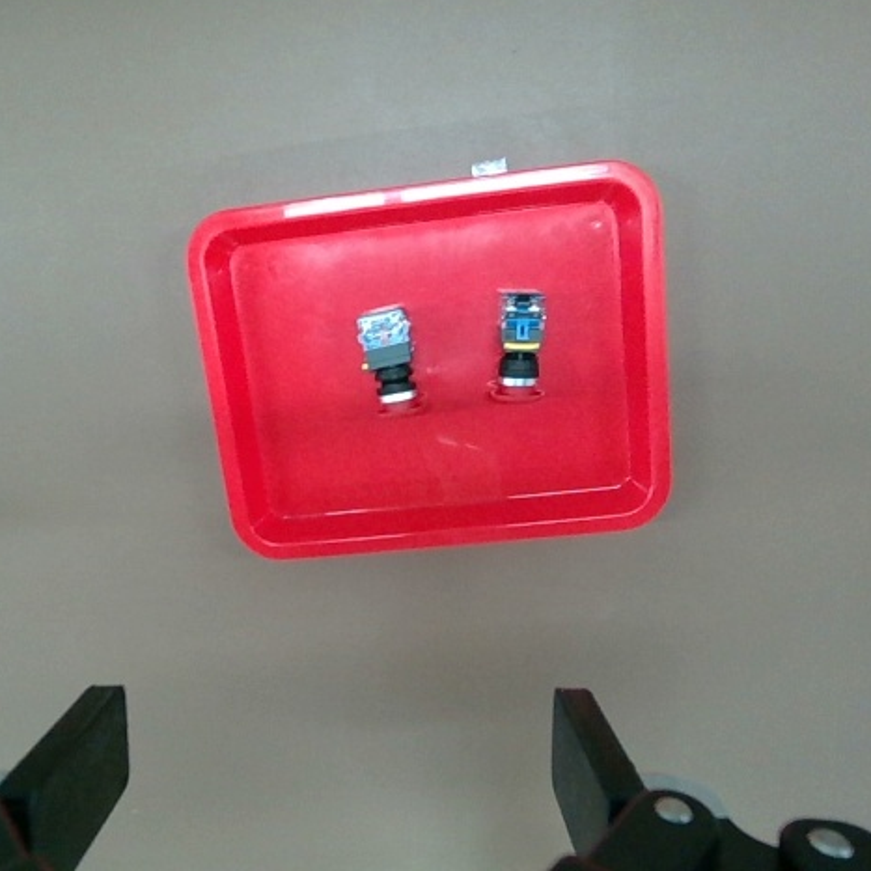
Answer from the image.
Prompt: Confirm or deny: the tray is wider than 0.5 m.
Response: No.

